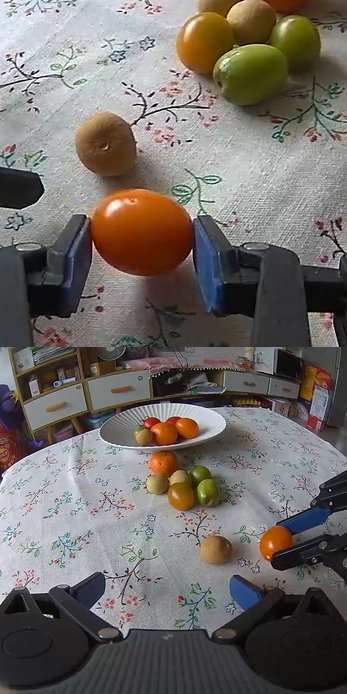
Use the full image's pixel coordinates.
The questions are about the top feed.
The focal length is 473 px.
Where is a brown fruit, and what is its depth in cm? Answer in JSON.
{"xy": [105, 144], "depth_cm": 19.5}
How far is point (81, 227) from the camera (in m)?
0.12
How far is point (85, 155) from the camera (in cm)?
19.8
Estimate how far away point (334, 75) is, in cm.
22.2
